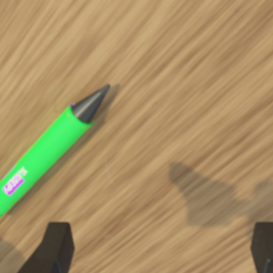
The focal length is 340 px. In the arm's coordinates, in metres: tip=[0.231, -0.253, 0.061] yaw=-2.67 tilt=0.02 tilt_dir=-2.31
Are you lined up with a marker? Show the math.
Marker: pixel (40, 157)
Spot straight below the gripper: (159, 120)
Offset right in the image ≈ -0.068 m
Offset up in the image ≈ -0.015 m
Image right, in the arm's axes = (cos(yaw), sin(yaw)) = (cos(-2.67), sin(-2.67)) = (-0.891, -0.454)
Image up, in the arm's axes = (-sin(yaw), cos(yaw)) = (0.454, -0.891)
Move = offset right × image right + offset up × image up = -0.068 × (-0.891, -0.454) + (-0.015) × (0.454, -0.891) = (0.054, 0.044) m
New position = tip + move = (0.231, -0.253) + (0.054, 0.044) = (0.285, -0.209) m
Length of the move = √(0.054² + 0.044²) = 0.070 m
Lined up (within 0.02 m)? 0.070 ≥ 0.02, so no
